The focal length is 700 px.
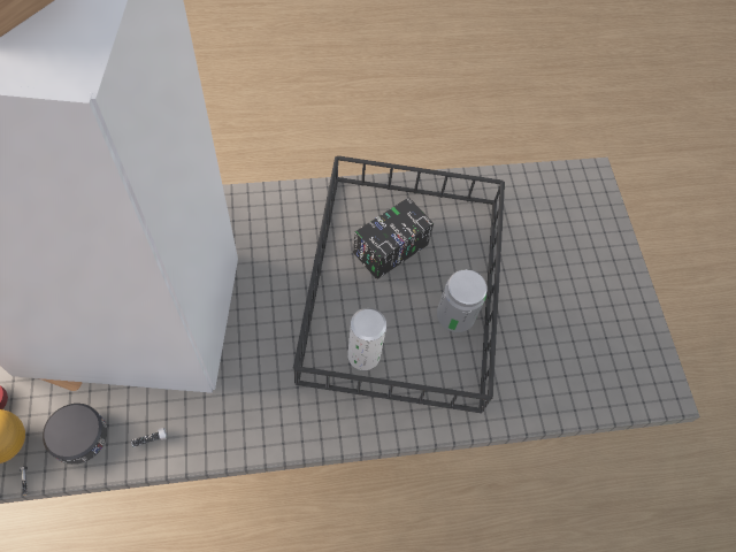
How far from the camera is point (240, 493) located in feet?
6.008

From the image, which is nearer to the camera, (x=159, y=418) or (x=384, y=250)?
(x=159, y=418)

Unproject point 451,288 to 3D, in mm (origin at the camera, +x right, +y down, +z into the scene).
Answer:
(130, 19, 1093)

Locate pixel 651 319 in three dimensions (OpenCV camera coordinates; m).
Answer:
(0.490, 0.075, 1.215)

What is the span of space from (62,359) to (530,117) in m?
1.914

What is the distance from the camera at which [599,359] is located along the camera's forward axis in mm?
1174

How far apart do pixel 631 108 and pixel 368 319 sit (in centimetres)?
189.7

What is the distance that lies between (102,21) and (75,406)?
672mm

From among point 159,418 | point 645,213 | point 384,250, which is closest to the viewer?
point 159,418

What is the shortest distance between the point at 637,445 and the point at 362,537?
0.804 m

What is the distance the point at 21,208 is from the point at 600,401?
0.892 meters

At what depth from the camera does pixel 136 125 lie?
2.025ft

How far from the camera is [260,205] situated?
127.5 centimetres

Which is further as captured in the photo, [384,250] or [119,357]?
[384,250]

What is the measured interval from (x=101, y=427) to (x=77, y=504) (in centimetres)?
90.5

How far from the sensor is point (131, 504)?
5.916ft

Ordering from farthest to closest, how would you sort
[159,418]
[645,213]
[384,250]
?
[645,213]
[384,250]
[159,418]

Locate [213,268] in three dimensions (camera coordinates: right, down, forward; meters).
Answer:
(-0.223, -0.011, 1.012)

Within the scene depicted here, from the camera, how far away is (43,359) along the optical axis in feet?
3.348

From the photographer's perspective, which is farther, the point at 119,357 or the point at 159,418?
the point at 159,418

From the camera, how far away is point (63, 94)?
51.9 centimetres

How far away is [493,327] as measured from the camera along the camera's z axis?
1.108m

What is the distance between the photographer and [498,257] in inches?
46.00
